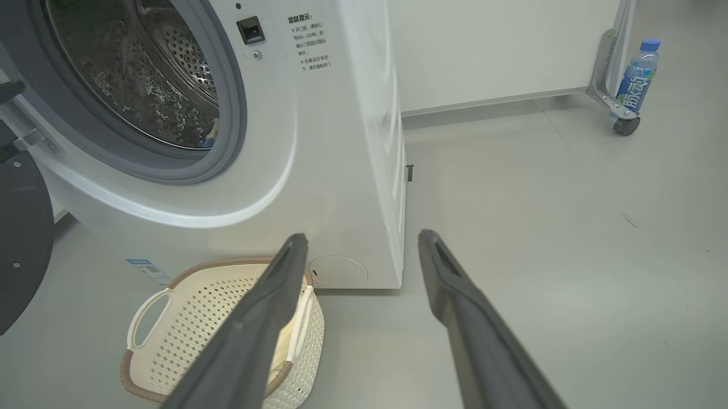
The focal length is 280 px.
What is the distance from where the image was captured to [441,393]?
403 millimetres

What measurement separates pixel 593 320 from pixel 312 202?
468 millimetres

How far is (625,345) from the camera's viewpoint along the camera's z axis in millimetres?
393

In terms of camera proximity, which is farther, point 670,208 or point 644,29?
point 644,29

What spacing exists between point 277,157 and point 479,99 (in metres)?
0.767

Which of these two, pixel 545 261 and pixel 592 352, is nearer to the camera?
pixel 592 352

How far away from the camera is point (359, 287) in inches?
20.67

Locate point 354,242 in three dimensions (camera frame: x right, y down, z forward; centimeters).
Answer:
(-1.1, 6.1, 43.3)

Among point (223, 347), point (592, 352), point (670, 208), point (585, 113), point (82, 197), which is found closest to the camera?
point (223, 347)

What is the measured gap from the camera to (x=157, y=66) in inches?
21.29

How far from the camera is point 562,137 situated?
2.547ft

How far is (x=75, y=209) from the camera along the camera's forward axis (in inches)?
18.94

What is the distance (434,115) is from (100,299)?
1.140m

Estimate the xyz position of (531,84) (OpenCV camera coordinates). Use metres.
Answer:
(0.516, -0.362, 0.846)

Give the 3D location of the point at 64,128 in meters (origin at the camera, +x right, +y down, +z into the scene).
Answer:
(-0.412, -0.104, 0.373)

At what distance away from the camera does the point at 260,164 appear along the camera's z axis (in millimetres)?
375

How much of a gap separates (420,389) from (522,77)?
2.870 ft

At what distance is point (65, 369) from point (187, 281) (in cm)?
39.9

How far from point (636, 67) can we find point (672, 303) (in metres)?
0.660

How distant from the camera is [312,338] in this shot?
0.411 m

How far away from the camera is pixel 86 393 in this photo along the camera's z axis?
0.517 metres

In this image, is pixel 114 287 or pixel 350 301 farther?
pixel 114 287

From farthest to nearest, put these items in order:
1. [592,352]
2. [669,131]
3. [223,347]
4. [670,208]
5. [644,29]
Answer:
[644,29], [669,131], [670,208], [592,352], [223,347]
